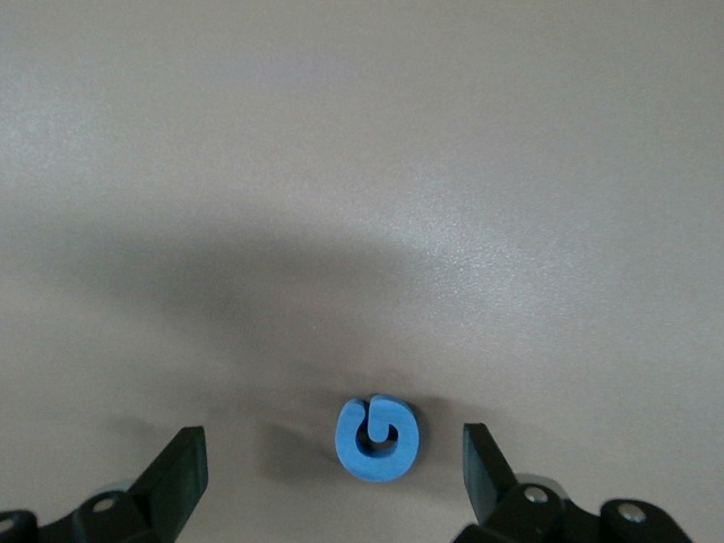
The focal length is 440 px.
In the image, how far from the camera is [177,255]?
0.544 feet

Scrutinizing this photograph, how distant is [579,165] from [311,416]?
0.141 metres

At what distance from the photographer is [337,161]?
0.166 m

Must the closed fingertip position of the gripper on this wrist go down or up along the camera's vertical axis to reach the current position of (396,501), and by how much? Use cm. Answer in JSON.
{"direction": "down", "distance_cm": 2.8}

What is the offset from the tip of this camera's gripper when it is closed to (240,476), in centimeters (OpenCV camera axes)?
(-3.7, 1.9, 0.4)

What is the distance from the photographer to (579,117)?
16.6 centimetres

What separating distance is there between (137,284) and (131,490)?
0.078m

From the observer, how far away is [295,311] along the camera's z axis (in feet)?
0.547

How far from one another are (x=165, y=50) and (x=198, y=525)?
18.3 cm

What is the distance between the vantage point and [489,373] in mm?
167

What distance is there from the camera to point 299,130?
0.544 feet

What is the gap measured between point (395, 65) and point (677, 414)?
0.568 feet

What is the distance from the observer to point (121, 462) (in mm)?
167

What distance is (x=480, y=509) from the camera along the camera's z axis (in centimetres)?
12.7

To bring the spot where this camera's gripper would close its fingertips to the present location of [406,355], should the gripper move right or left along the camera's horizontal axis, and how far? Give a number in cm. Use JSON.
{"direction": "right", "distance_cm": 2.7}

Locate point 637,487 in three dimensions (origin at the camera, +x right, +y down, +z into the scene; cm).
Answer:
(10.6, 8.3, 16.8)

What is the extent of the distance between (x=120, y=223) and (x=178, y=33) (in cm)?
7.5

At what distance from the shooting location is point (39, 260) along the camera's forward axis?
0.543 ft

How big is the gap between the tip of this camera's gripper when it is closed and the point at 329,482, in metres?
0.021

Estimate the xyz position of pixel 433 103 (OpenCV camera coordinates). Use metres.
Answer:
(0.026, -0.065, 0.166)

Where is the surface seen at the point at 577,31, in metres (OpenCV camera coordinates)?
(0.082, -0.093, 0.166)

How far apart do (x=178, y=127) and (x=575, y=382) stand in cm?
18.1
